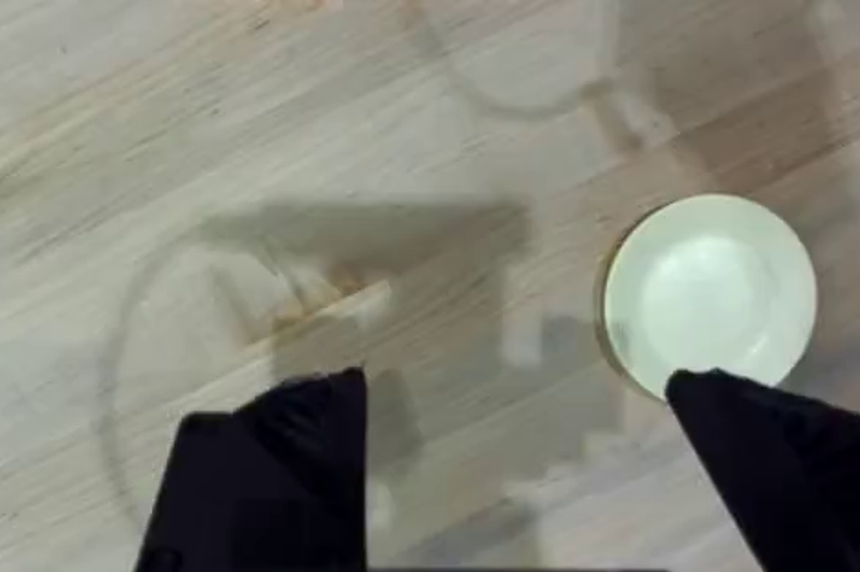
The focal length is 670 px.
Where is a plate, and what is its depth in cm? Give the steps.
Location: (708, 303)
Edge pixels: (603, 305), (814, 281)
Size in pixels = sqrt((814 - 603)^2 + (305 - 281)^2) = 212 px
Physical size: about 11.3 cm
Distance from the camera = focal length * physical size / size in pixels = 670 * 11.3 / 212 = 35.7 cm
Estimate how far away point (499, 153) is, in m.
0.356
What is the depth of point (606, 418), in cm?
36.7
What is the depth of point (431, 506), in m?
0.367
